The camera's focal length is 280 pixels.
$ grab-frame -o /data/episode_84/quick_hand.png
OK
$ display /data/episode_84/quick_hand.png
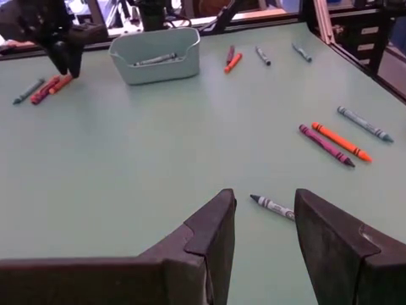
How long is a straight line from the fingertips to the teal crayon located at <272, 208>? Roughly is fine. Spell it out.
Seventeen centimetres
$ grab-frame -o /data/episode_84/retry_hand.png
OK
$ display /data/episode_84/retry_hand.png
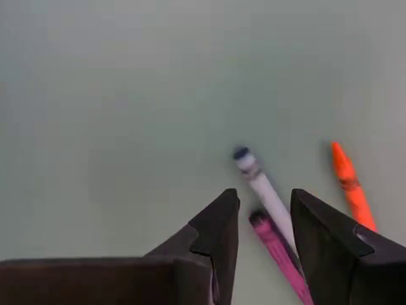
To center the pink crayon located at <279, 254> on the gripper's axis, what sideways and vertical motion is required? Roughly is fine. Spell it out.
Right one centimetre / down three centimetres
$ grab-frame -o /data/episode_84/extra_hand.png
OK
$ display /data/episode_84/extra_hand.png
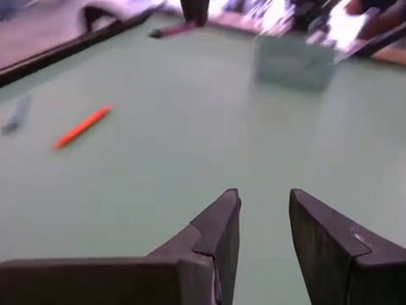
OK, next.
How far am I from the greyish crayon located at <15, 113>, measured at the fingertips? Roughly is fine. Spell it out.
Thirty-four centimetres
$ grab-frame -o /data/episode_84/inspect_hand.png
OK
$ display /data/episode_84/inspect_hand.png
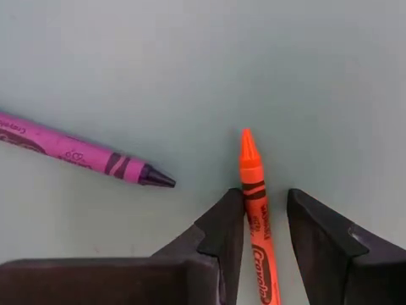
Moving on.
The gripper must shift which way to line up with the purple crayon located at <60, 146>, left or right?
Left
